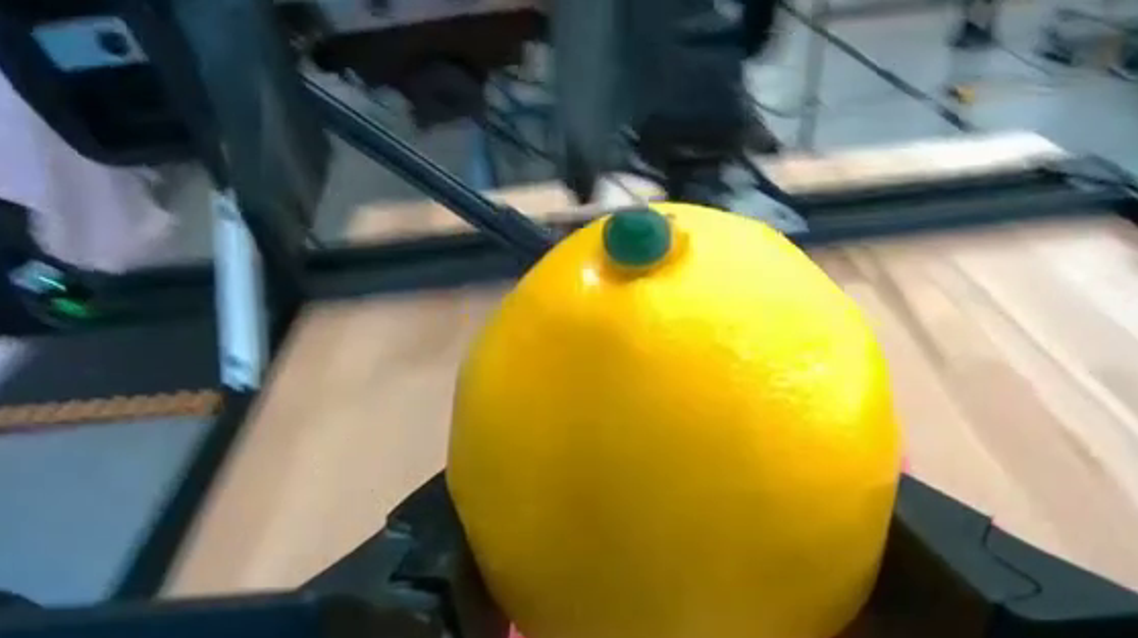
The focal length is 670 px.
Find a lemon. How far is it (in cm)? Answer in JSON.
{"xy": [674, 475], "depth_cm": 6.6}
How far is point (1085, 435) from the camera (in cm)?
38.6
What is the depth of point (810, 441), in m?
0.067
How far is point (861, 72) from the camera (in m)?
3.479
